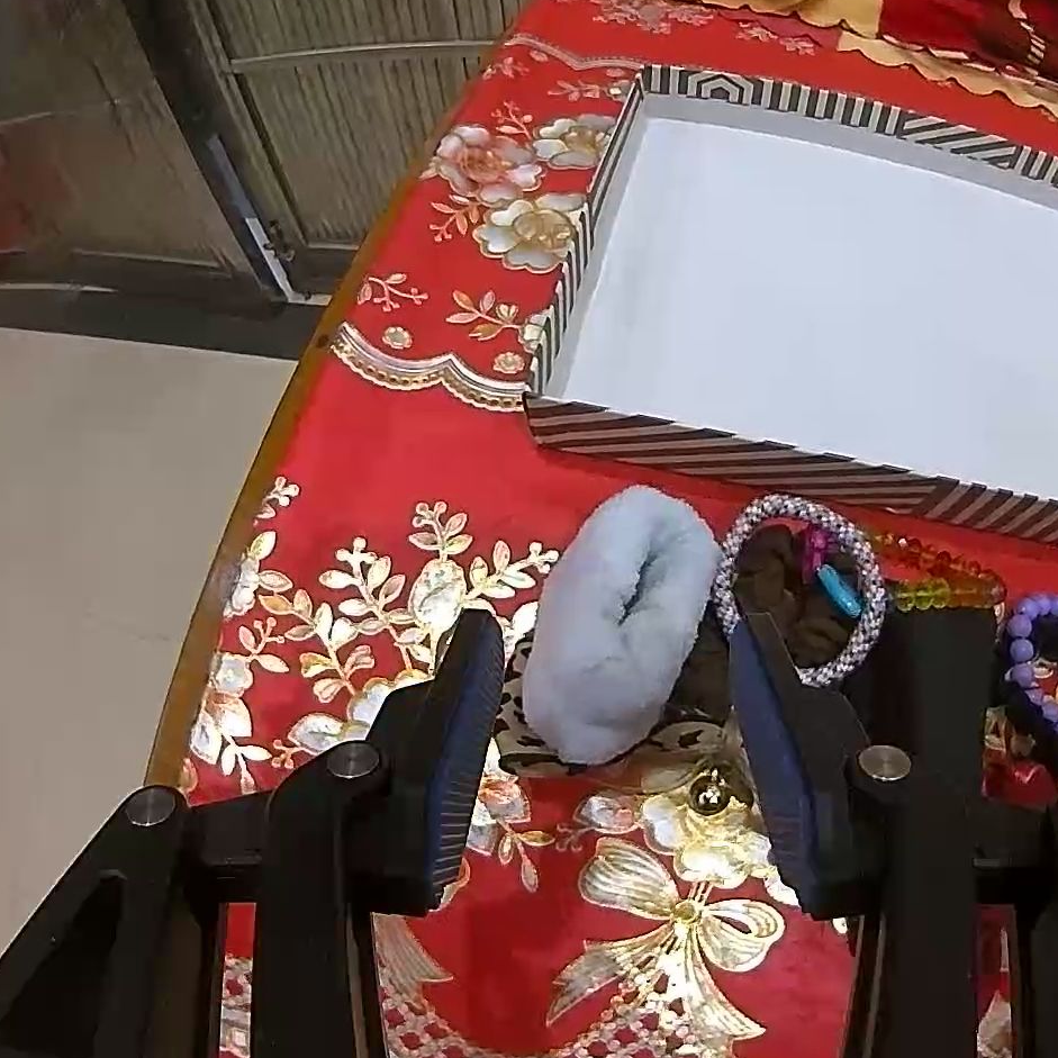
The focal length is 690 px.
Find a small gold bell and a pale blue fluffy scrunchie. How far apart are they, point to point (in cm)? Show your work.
Small gold bell: at (710, 794), depth ≈ 19.9 cm
Pale blue fluffy scrunchie: at (623, 634), depth ≈ 16.7 cm
Offset across the image ≈ 6.7 cm
Depth offset = 19.9 - 16.7 = 3.2 cm
Total distance = √(offset across the image² + depth offset²) = √(6.7² + 3.2²) = 7.4 cm
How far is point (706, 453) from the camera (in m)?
0.237
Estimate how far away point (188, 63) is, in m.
0.836
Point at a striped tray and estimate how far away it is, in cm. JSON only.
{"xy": [713, 454], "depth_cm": 23.8}
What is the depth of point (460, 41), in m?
0.801
